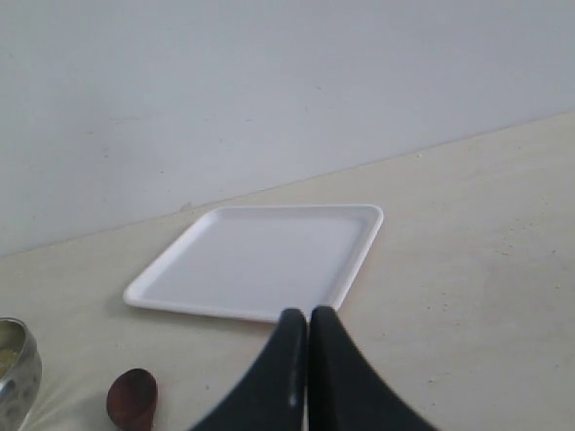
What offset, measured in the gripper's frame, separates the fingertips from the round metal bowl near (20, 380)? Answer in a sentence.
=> For the tool tip to get to the round metal bowl, move it 23.2 centimeters to the left, 19.3 centimeters down and 22.4 centimeters forward.
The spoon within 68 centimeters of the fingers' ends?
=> Yes.
